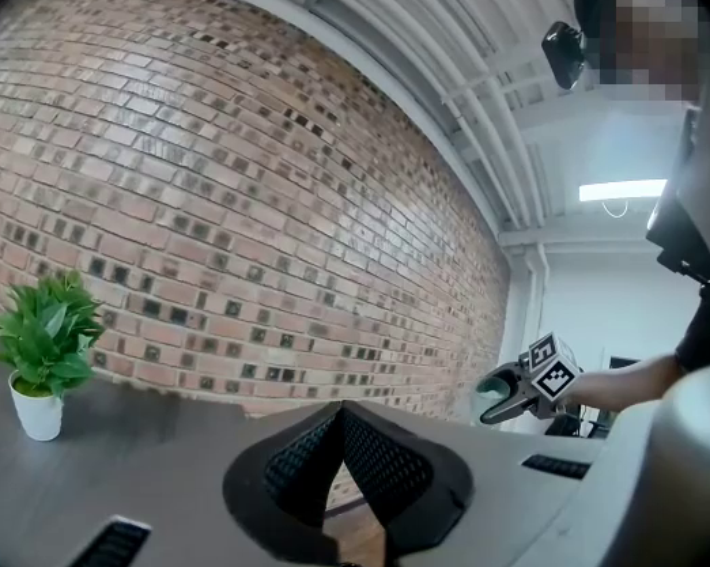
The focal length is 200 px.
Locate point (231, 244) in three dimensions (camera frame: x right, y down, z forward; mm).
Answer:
(-354, -118, 534)

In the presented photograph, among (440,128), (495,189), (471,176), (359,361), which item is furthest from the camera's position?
(495,189)

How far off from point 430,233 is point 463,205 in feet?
1.98

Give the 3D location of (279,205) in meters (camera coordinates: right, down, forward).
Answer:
(-0.242, -0.254, 0.622)

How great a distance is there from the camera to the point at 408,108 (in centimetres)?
106.2

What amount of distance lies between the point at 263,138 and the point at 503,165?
1.67 m

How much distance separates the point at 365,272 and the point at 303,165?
0.47m

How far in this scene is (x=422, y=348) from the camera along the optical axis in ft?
3.70

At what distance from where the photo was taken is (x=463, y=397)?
162.2cm

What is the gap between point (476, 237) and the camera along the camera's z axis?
5.409 feet

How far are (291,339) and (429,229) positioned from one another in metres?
0.96

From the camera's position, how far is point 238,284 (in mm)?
548

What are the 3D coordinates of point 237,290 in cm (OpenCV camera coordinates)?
(-34.2, 1.7, 54.6)

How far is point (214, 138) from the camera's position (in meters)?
0.48

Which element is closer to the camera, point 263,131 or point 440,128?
point 263,131

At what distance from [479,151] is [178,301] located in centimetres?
190.5

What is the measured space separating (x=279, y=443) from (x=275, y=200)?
682 mm

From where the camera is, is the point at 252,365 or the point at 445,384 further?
the point at 445,384

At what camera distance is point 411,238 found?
1.04 meters

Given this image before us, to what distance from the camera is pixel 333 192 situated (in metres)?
0.75

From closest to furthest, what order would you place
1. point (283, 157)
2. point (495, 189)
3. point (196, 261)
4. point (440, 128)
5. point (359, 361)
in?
point (196, 261) < point (283, 157) < point (359, 361) < point (440, 128) < point (495, 189)

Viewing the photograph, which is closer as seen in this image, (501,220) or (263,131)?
(263,131)

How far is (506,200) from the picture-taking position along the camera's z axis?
162.0cm
